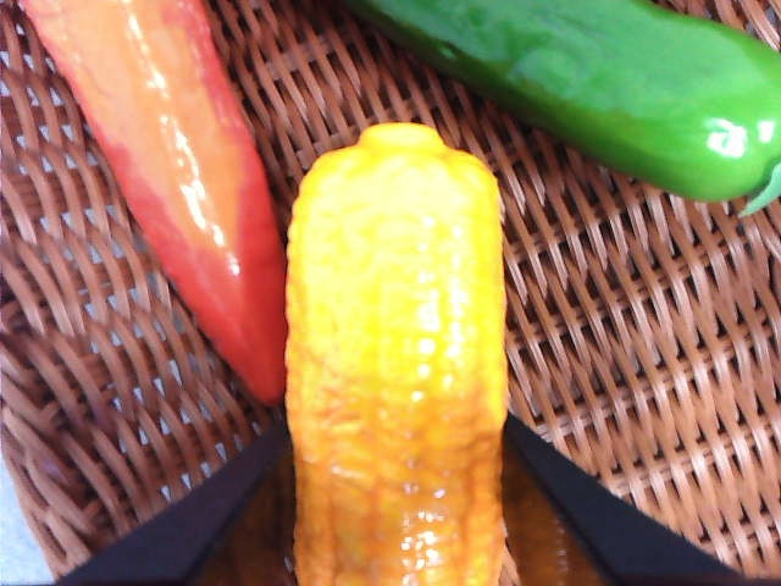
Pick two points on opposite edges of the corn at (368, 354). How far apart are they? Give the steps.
True size ≈ 4.1 cm
Endpoints: (286, 354), (505, 354)
Size in the image = 505 − 286 = 219 px
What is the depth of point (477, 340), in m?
0.10
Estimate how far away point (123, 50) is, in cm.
11.2
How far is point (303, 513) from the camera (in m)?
0.10
